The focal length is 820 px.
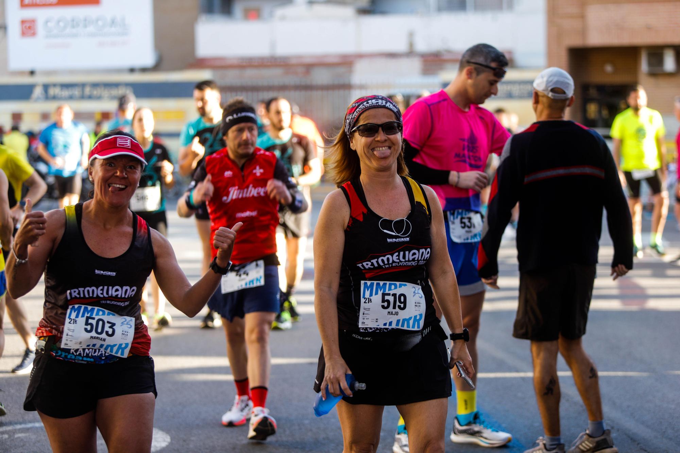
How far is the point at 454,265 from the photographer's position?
202 inches

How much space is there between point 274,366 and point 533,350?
2827mm

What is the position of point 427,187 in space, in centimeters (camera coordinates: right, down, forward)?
(40, -18, 373)

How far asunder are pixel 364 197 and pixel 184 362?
13.4 ft

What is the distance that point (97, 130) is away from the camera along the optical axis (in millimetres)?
20734

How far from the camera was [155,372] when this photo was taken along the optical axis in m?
6.84

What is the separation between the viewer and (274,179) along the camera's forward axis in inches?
222

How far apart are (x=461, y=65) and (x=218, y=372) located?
3.25 m

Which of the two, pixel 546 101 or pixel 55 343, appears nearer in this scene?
pixel 55 343

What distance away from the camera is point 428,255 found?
356cm

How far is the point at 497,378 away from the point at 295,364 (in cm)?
170

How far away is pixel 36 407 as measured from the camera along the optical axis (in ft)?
11.5

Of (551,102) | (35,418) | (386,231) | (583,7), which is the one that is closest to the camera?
(386,231)

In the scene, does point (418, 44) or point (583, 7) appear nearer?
point (583, 7)

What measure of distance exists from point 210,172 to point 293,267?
322 cm

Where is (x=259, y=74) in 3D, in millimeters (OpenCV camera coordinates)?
(-3089, -5827, 31469)

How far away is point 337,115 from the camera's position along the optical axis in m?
27.8

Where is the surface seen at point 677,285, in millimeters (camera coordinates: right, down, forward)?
(4136, 722, 10094)

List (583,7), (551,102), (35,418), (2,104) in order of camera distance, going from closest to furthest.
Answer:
(551,102) < (35,418) < (583,7) < (2,104)

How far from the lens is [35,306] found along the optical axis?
31.0 ft

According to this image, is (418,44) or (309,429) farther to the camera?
(418,44)

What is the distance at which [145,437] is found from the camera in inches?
136

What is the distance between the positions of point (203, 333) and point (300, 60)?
79.2 feet
